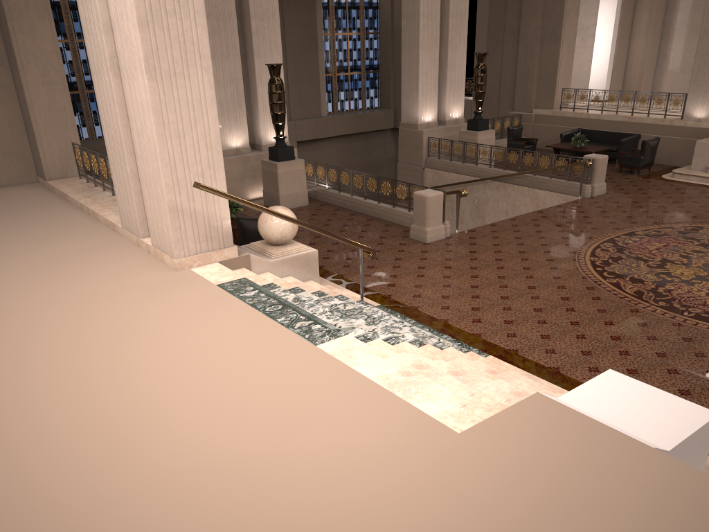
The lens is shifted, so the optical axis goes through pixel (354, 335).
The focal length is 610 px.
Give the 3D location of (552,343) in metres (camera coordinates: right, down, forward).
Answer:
(2.25, 0.09, 6.91)

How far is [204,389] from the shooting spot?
4.31 metres

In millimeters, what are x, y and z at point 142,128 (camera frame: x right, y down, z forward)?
(-2152, -2110, 6205)

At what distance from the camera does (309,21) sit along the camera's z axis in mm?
20600

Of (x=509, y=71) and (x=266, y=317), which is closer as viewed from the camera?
(x=266, y=317)

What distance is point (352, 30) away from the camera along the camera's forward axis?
22433 mm

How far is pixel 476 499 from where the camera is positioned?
3.21 m

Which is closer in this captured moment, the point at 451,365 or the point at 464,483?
the point at 464,483

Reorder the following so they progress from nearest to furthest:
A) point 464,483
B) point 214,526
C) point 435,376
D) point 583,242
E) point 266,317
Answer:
1. point 214,526
2. point 464,483
3. point 435,376
4. point 266,317
5. point 583,242

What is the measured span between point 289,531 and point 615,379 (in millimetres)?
2816

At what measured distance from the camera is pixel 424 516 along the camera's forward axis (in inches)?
122

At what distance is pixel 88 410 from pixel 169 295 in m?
2.06

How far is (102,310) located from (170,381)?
5.53 ft

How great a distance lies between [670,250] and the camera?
9.74m

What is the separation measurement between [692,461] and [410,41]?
14.3 meters

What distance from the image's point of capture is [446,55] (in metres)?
16.2

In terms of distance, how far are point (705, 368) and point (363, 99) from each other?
65.9 ft

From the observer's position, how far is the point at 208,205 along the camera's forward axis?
6576 millimetres

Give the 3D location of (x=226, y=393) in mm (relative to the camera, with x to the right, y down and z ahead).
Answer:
(-894, 402, 4247)

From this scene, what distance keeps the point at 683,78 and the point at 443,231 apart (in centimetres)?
1524

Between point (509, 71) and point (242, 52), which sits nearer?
point (242, 52)

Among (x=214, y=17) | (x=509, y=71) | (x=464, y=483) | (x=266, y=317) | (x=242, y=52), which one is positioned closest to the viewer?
(x=464, y=483)

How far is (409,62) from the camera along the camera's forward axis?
1592cm
